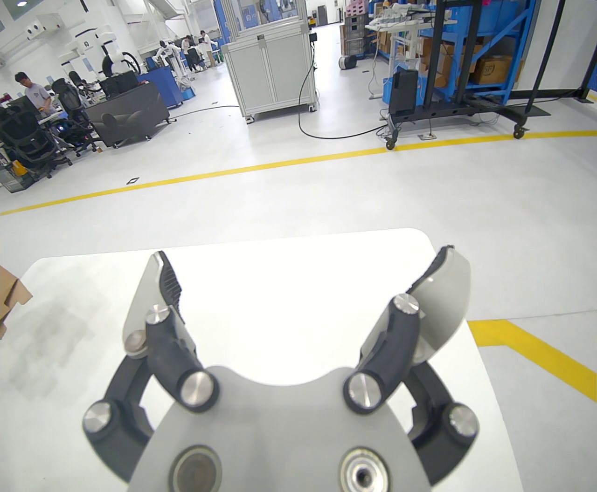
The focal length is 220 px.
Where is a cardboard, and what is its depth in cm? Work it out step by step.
Pixel: (492, 71)
Edges: (491, 56), (491, 83)
Apparent size = 83 − 56 = 27 px
Actual size ≈ 23.3 cm
Distance from the camera = focal length × actual size ÷ apparent size = 220 × 23.3 ÷ 27 = 189.9 cm
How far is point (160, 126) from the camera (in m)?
3.56
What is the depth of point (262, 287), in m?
0.40
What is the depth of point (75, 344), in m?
0.39
